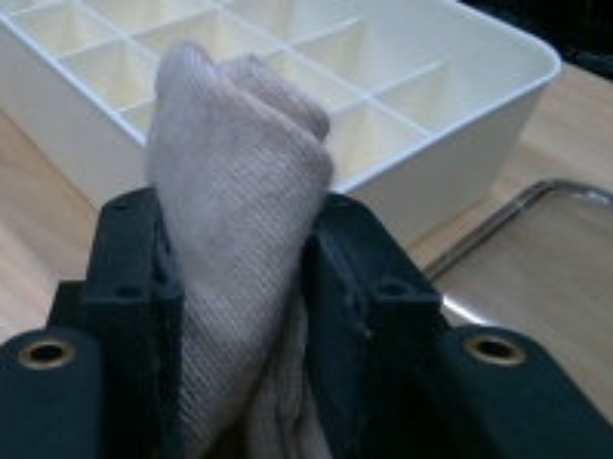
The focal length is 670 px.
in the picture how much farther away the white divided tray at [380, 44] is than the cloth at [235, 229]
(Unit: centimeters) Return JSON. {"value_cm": 29.8}
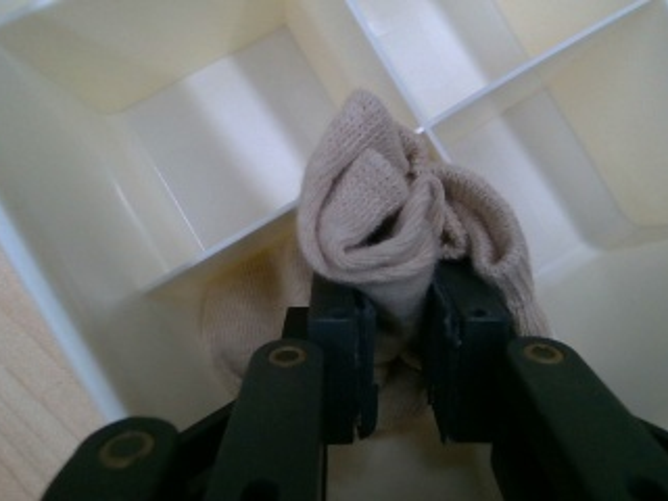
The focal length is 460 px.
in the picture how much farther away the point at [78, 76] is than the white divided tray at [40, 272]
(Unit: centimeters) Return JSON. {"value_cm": 5.2}
